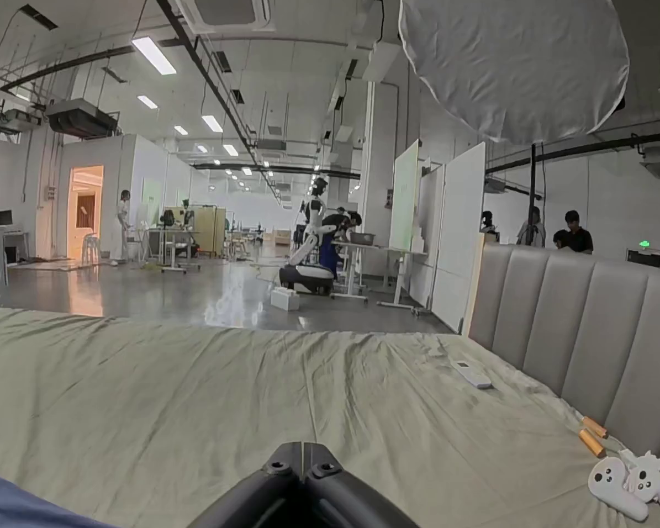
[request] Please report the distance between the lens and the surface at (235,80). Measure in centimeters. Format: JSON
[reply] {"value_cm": 667.8}
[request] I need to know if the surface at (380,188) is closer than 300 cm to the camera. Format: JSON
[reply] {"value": false}
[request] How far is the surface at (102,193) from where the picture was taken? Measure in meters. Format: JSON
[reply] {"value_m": 5.919}
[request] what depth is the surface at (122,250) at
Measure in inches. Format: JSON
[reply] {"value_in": 233.5}
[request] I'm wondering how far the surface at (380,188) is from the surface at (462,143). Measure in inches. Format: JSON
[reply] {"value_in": 108.3}
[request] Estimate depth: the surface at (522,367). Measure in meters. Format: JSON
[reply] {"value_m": 0.746}
